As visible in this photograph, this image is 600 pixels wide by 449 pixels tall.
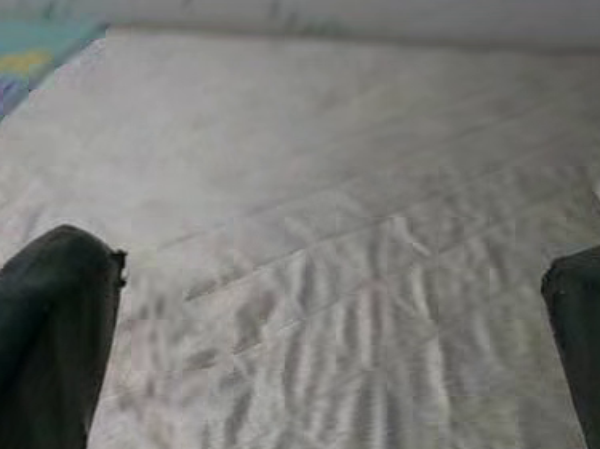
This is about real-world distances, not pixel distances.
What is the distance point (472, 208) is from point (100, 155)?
0.547 meters

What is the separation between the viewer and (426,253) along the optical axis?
794 mm

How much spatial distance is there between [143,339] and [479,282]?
0.380m

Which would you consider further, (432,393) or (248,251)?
(248,251)

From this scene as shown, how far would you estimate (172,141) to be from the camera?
102.0 cm

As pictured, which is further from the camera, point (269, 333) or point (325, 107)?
point (325, 107)

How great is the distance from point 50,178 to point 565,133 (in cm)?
79.8

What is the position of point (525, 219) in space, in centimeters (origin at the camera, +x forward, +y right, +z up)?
(85.9, 29.4, 0.6)

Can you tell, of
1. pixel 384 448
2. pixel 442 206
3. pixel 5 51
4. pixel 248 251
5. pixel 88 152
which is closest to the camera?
pixel 384 448

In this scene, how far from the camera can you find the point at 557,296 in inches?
4.04

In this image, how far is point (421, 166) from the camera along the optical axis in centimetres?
96.6

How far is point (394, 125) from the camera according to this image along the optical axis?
1.073 metres

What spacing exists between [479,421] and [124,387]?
0.330 meters

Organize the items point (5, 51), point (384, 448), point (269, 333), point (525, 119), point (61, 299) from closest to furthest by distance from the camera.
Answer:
1. point (61, 299)
2. point (384, 448)
3. point (269, 333)
4. point (525, 119)
5. point (5, 51)

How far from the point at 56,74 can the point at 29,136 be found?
253 mm

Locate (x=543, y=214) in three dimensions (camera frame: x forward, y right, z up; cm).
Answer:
(87.1, 32.1, 1.2)

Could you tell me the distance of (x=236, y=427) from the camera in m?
0.577

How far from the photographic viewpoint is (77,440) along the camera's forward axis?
0.085 metres

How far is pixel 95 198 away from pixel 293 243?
0.288 m

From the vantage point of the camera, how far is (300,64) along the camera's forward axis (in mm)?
1282

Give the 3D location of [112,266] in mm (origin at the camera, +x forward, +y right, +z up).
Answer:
(96, -28, -6)

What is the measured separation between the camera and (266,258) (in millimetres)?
780

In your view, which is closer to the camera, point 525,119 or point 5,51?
point 525,119
